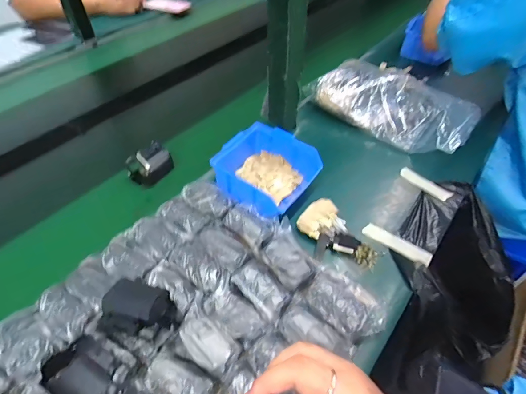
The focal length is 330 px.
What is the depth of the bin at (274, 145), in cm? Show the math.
Edge pixels: (230, 139), (301, 195)
Actual span ~ 14.4 cm
Span in pixels = sqrt((301 - 230)**2 + (195 - 139)**2) = 90 px
Depth = focal length * actual span / span in pixels = 330 * 14.4 / 90 = 52.8 cm
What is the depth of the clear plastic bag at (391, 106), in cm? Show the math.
Edge pixels: (326, 73), (466, 141)
Actual span ~ 31.0 cm
Span in pixels = sqrt((466 - 326)**2 + (141 - 73)**2) = 156 px
Depth = focal length * actual span / span in pixels = 330 * 31.0 / 156 = 65.6 cm
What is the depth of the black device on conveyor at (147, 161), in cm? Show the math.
Edge pixels: (129, 178), (168, 151)
Actual span ~ 8.0 cm
Span in pixels = sqrt((168 - 129)**2 + (178 - 151)**2) = 47 px
Depth = focal length * actual span / span in pixels = 330 * 8.0 / 47 = 56.2 cm
